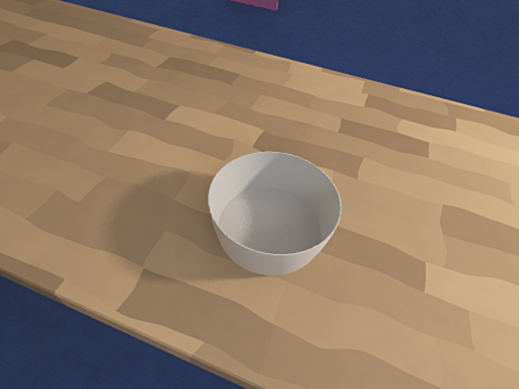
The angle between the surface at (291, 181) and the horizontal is 80°.
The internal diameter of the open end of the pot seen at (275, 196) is 14.5cm.
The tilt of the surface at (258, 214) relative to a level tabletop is 0°.
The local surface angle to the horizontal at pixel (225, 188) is 81°.
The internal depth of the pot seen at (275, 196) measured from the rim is 5.8cm.
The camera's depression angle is 50°.
